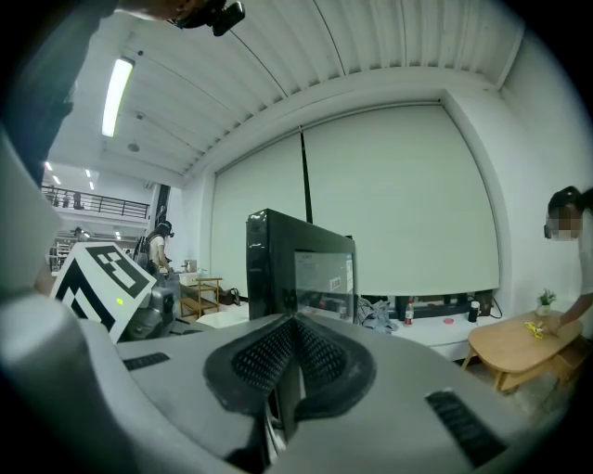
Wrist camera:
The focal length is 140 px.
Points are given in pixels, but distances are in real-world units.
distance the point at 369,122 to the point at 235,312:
254.0 centimeters
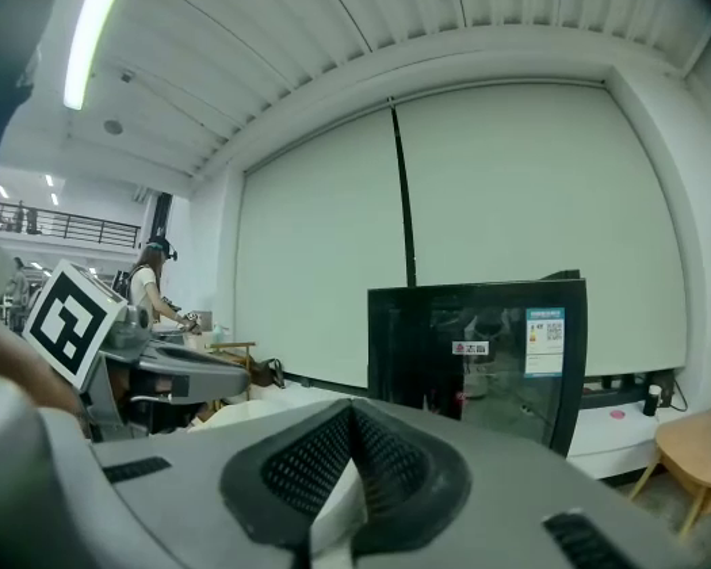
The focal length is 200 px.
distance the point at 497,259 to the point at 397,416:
114.4 centimeters
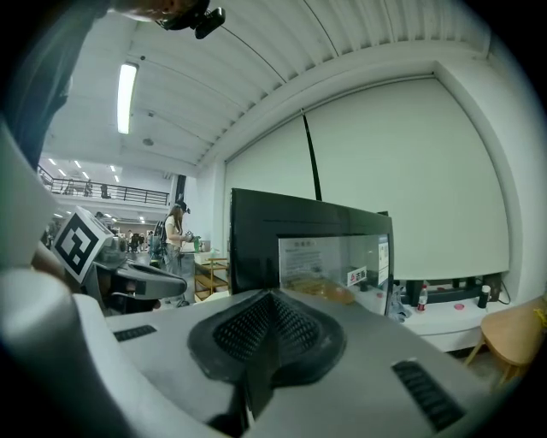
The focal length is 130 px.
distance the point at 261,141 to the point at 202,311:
211.3 centimeters
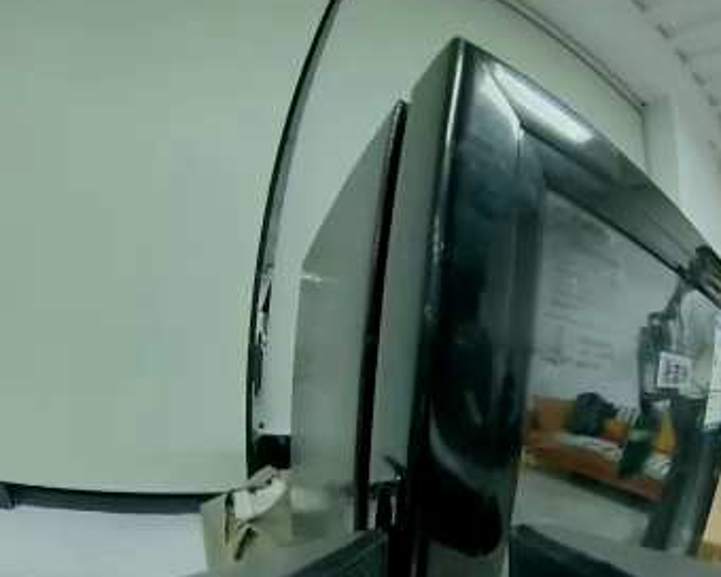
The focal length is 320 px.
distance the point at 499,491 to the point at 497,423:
2.3 centimeters
